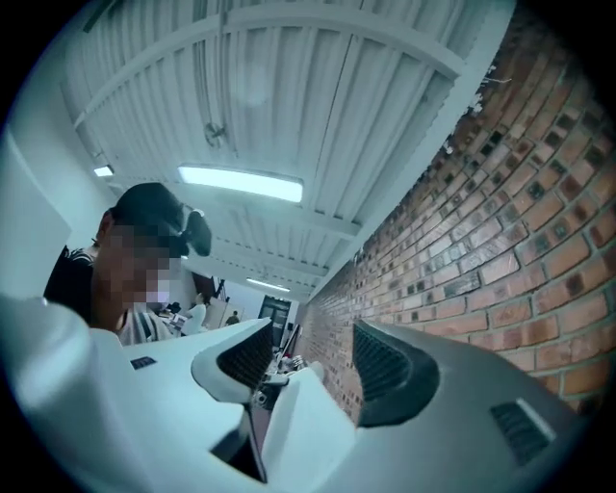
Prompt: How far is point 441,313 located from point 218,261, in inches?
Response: 197.2 inches

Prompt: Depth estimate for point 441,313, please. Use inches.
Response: 15.0 inches, roughly.

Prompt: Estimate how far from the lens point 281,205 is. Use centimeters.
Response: Somewhere near 167.8 centimeters.

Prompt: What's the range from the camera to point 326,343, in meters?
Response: Roughly 1.476 meters.

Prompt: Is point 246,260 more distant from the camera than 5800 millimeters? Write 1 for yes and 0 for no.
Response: 0

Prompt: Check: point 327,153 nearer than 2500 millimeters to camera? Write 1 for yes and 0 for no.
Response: 1

